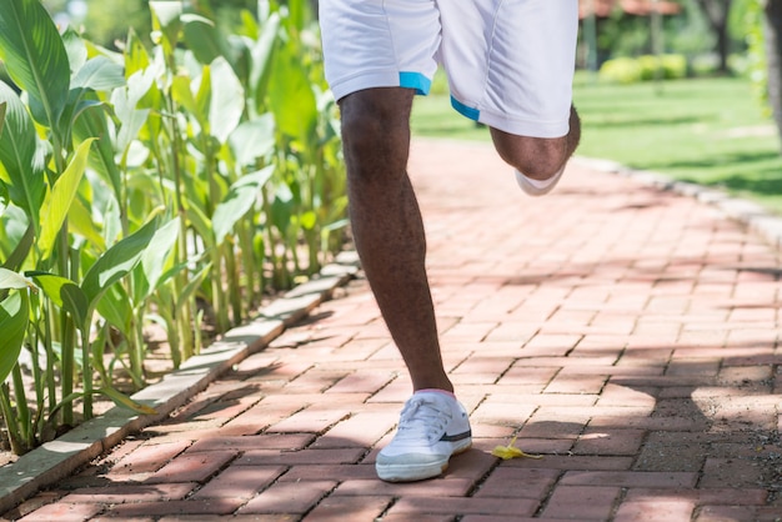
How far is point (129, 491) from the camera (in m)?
4.293
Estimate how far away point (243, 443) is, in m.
4.837
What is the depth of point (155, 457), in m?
4.747
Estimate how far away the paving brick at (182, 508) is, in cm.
409.0
